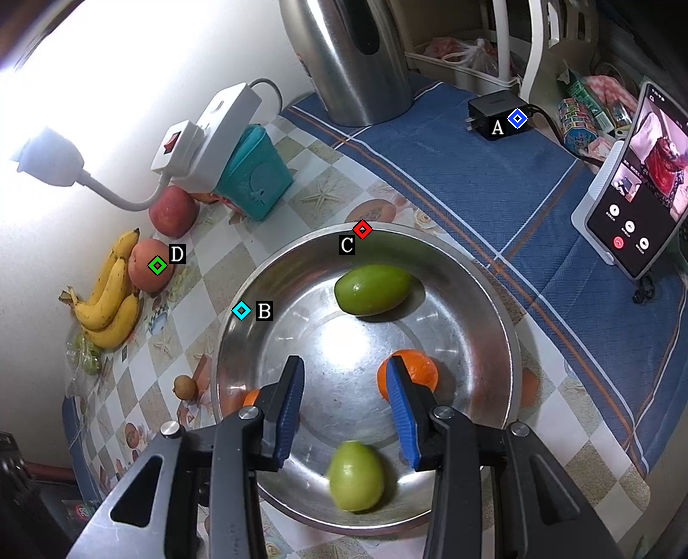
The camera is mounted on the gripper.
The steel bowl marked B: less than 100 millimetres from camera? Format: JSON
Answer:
{"estimate": false}
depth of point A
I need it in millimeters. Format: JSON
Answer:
{"estimate_mm": 196}
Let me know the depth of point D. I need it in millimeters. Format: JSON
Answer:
{"estimate_mm": 280}
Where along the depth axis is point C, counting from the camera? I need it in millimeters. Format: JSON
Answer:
{"estimate_mm": 198}
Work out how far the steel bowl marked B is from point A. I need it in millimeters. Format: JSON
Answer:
{"estimate_mm": 355}
